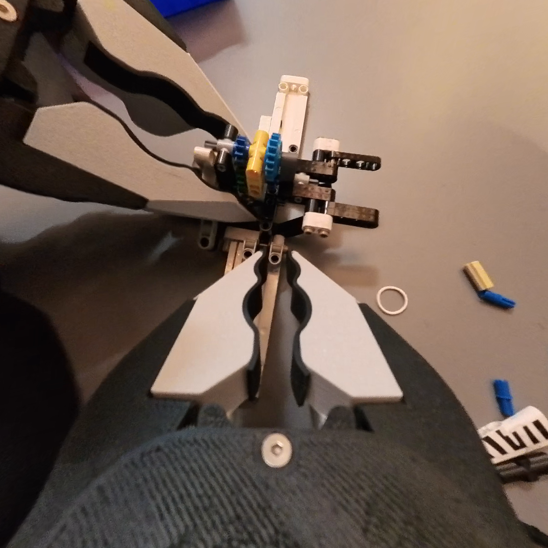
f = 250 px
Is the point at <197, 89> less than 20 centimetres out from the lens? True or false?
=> True
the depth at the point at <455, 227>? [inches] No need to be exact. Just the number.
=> 6
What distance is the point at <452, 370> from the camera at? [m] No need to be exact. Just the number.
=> 0.13
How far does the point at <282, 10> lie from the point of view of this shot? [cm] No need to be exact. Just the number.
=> 25
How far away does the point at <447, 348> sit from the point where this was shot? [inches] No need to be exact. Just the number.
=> 5
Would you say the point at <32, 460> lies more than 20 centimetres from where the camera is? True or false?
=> False
